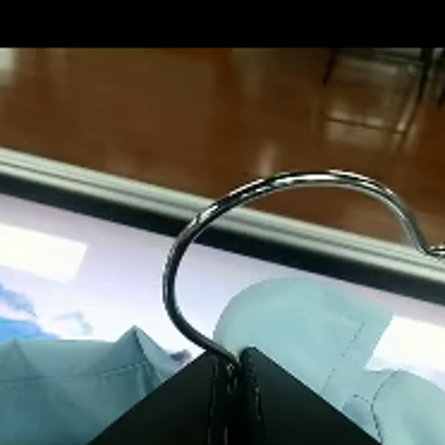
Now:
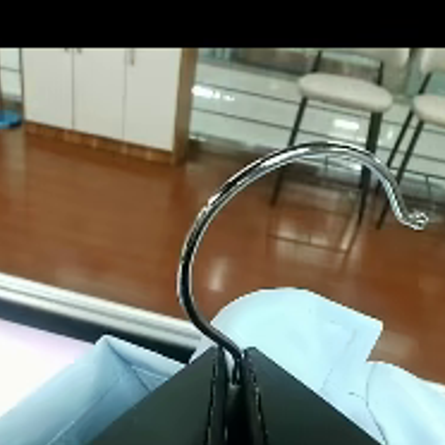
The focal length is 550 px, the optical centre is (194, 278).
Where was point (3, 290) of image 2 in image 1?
[49, 175]
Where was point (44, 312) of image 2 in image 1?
[92, 196]
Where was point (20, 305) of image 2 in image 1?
[67, 189]
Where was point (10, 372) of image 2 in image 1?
[63, 256]
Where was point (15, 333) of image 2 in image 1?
[64, 218]
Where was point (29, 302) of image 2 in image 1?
[77, 187]
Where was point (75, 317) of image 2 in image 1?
[123, 201]
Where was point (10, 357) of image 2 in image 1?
[61, 242]
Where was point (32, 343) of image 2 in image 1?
[82, 228]
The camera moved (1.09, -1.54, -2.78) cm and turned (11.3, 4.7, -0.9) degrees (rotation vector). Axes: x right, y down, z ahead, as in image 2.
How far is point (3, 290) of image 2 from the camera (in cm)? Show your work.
In image 1: (49, 175)
Lens distortion: small
Corrected for the turn = (49, 175) rotated by (-11.3, -4.7, 0.9) degrees = (3, 281)
Disparity in y = 281 - 290 = -9 px, too small to triangulate
Depth ~ 85.8 cm
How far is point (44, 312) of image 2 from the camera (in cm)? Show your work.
In image 1: (92, 196)
Lens distortion: small
Corrected for the turn = (92, 196) rotated by (-11.3, -4.7, 0.9) degrees = (46, 303)
Disparity in y = 303 - 312 = -9 px, too small to triangulate
Depth ~ 84.1 cm
